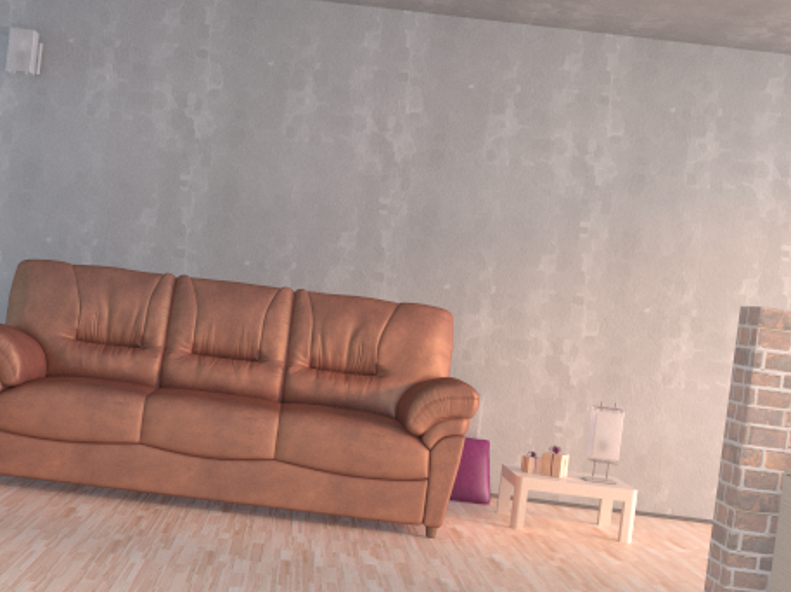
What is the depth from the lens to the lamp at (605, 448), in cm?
714.5
